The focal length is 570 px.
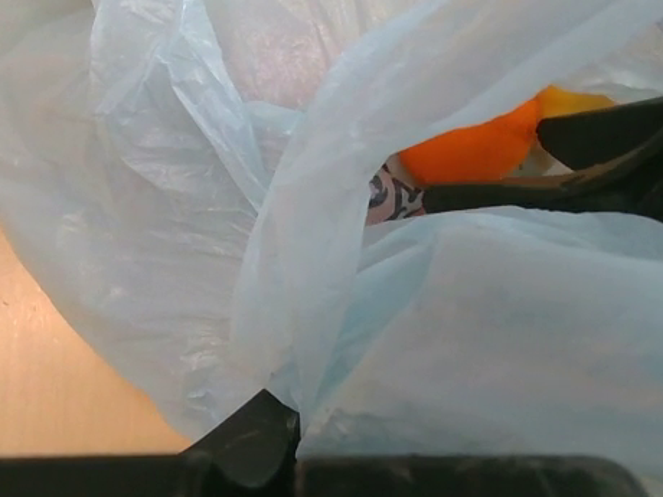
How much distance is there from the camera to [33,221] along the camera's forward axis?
0.809ft

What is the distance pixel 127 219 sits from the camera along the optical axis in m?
0.247

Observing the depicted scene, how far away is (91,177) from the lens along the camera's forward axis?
24.5 centimetres

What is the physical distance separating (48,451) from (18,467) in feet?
0.808

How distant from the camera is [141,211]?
0.807 feet

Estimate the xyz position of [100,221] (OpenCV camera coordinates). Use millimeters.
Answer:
(-100, -12, 248)

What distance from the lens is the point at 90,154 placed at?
24.3 cm

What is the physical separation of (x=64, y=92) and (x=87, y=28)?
29 millimetres

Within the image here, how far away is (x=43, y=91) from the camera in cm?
24.1

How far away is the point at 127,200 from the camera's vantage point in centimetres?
24.6

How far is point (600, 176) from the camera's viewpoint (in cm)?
16.1

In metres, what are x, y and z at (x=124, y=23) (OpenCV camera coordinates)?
(-0.083, -0.090, 0.235)

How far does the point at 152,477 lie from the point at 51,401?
0.250 metres

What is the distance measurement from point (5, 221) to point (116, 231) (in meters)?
0.049

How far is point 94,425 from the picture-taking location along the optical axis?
0.255m

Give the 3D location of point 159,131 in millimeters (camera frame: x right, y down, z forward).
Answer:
(-72, -49, 242)

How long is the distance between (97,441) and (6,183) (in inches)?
4.75
